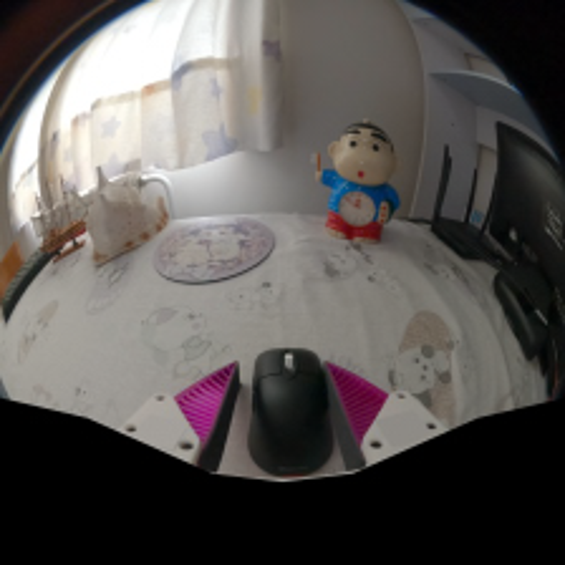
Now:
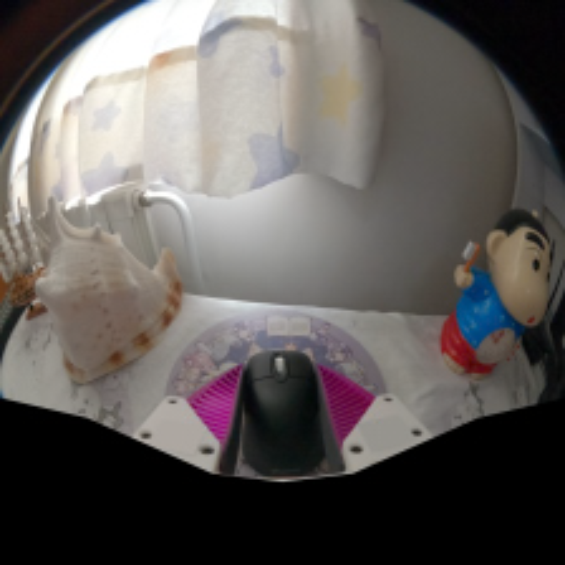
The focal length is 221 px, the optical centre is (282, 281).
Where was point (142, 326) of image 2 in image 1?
[145, 228]
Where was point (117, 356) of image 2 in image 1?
[129, 243]
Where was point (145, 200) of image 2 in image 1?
[142, 181]
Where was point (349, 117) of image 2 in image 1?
[259, 111]
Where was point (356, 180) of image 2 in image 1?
[266, 146]
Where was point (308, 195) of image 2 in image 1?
[248, 164]
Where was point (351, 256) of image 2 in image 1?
[285, 202]
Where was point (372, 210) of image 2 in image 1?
[293, 168]
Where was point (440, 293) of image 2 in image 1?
hidden
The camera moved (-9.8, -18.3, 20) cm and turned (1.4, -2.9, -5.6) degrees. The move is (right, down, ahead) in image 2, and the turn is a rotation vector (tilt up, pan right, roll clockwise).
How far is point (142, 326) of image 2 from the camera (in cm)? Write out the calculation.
In image 1: (145, 228)
Lens distortion: too large to triangulate
Depth by eye ≈ 21.5 cm
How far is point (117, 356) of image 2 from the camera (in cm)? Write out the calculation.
In image 1: (129, 243)
Lens distortion: too large to triangulate
Depth by eye ≈ 18.4 cm
